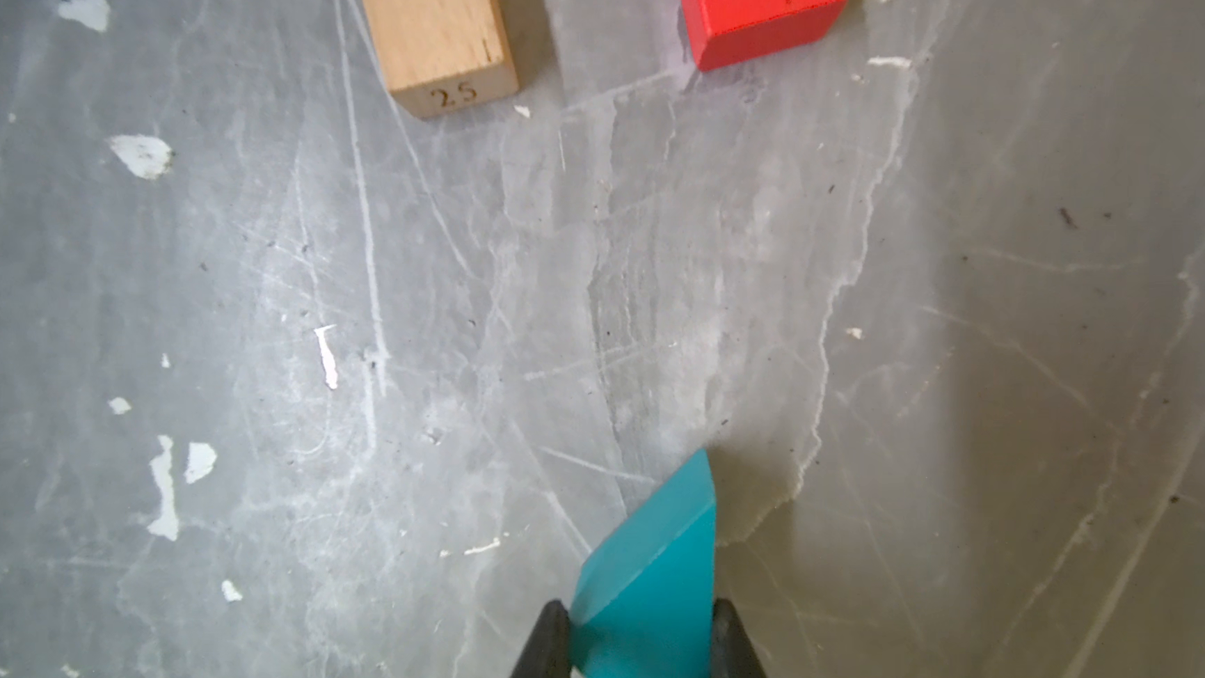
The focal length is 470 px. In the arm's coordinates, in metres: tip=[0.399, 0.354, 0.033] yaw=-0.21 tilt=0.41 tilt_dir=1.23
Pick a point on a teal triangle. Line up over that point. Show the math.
Teal triangle: pixel (640, 612)
Going straight down, the gripper lands at: (621, 625)
Gap right in the image ≈ 0.003 m
Gap up in the image ≈ 0.010 m
Image right, in the arm's axes = (cos(yaw), sin(yaw)) = (cos(-0.21), sin(-0.21)) = (0.978, -0.208)
Image up, in the arm's axes = (-sin(yaw), cos(yaw)) = (0.208, 0.978)
Move = gap right × image right + gap up × image up = 0.003 × (0.978, -0.208) + 0.010 × (0.208, 0.978) = (0.005, 0.009) m
Target = tip + move = (0.399, 0.354) + (0.005, 0.009) = (0.404, 0.363) m
Length of the move = √(0.005² + 0.009²) = 0.010 m
Lined up before moving (within 0.02 m)? 0.010 < 0.02, so yes
